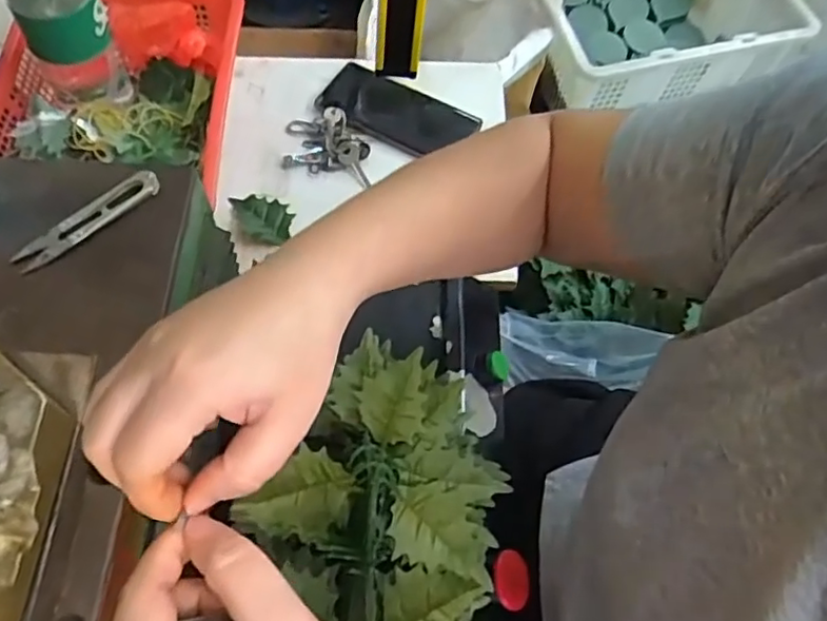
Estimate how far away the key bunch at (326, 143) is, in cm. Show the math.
Opposite edges: (283, 156), (369, 155)
Physical span ≈ 8.6 cm
Apparent span = √((369 - 283)² + (156 - 155)²) = 86 px
Focal length ≈ 650 px
Depth = focal length · physical span / apparent span = 650 · 8.6 / 86 = 65.0 cm
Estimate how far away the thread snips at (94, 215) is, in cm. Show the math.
Opposite edges: (17, 268), (157, 176)
Physical span ≈ 11.0 cm
Apparent span = √((157 - 17)² + (268 - 176)²) = 168 px
Depth = focal length · physical span / apparent span = 650 · 11.0 / 168 = 42.6 cm
